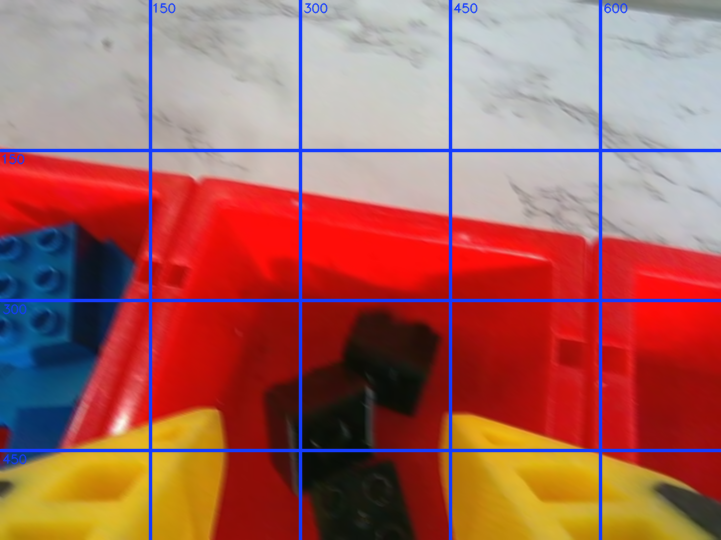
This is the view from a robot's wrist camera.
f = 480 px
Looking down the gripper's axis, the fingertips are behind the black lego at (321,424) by 5 cm.
